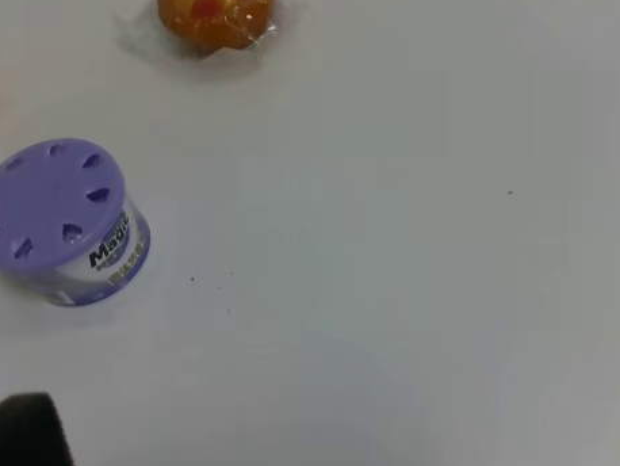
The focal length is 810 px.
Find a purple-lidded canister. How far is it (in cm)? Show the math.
Position in the image: (58, 224)
Edge pixels: (19, 151), (94, 302)
Size in pixels = sqrt((94 - 19)^2 + (302 - 151)^2) = 169 px
True size ≈ 8.7 cm
Depth = focal length * true size / size in pixels = 810 * 8.7 / 169 = 41.7 cm
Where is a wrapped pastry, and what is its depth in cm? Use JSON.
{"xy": [217, 0], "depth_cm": 52.4}
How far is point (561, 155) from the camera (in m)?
0.458
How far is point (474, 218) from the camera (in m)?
0.441
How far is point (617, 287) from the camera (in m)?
0.405
